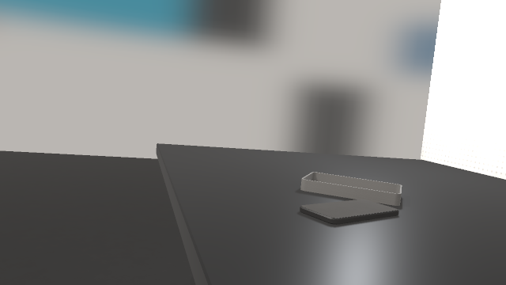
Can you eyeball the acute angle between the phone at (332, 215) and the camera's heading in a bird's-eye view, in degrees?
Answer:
around 53°
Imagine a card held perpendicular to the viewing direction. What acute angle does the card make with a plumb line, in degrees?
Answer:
around 5°
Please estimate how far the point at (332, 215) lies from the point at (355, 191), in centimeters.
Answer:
around 16.6 centimetres
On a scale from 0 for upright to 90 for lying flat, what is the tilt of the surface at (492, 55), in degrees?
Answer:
around 0°
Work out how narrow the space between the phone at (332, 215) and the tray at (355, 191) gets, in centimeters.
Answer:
around 2.8 centimetres
